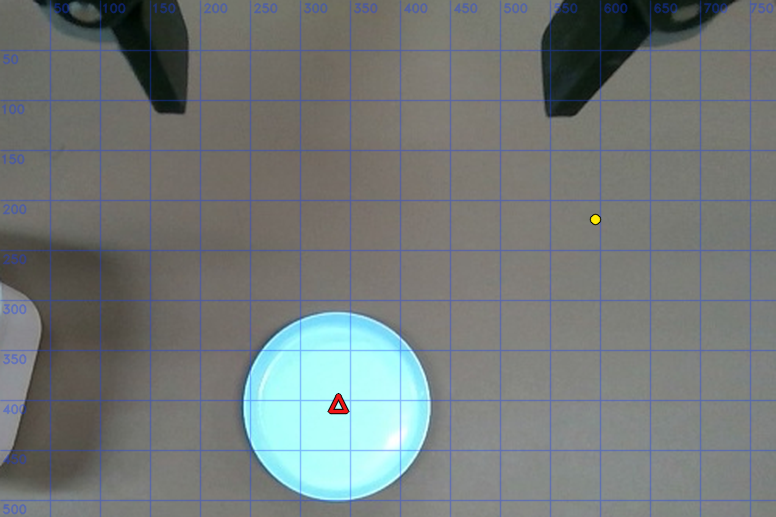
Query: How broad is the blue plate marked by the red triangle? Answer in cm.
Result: 19
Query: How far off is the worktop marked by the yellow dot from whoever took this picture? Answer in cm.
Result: 65
